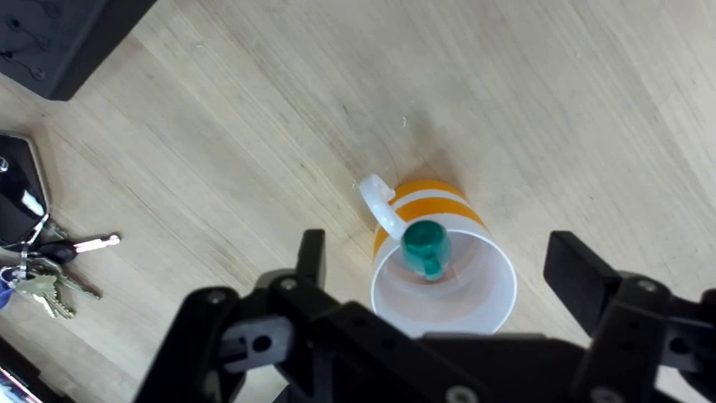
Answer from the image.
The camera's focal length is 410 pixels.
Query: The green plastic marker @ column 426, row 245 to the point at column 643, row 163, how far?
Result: roughly 19.8 cm
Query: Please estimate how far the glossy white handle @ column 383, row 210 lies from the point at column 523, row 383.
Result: roughly 12.1 cm
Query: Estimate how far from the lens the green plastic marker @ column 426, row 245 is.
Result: roughly 14.8 cm
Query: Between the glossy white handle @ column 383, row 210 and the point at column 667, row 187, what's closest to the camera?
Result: the glossy white handle @ column 383, row 210
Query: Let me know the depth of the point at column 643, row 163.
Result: roughly 26.3 cm
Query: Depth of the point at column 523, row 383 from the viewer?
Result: roughly 8.4 cm
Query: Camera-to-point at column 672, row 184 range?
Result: roughly 26.8 cm
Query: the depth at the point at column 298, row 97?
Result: roughly 25.2 cm
